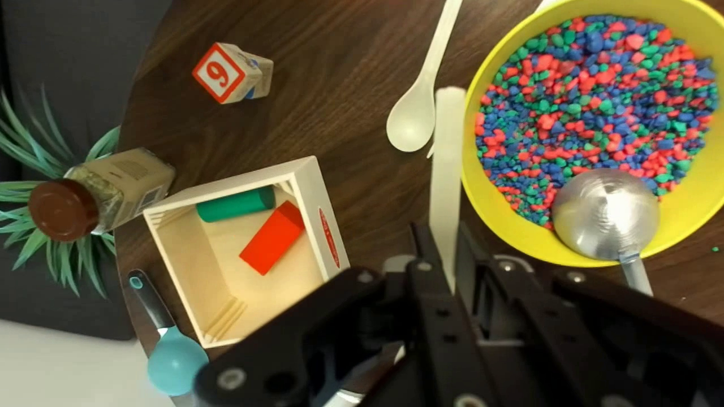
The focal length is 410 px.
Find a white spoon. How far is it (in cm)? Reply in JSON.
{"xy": [447, 170], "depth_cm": 16.1}
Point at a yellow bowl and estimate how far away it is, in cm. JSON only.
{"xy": [523, 232], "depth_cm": 30.0}
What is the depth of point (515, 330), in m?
0.103
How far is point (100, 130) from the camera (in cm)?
105.2
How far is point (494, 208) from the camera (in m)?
0.298
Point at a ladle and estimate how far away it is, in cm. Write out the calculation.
Position in the image: (605, 215)
Edges: (595, 259), (643, 183)
Size in pixels = sqrt((643 - 595)^2 + (259 - 183)^2) = 90 px
True size: about 5.9 cm
Depth = focal length * true size / size in pixels = 410 * 5.9 / 90 = 26.9 cm
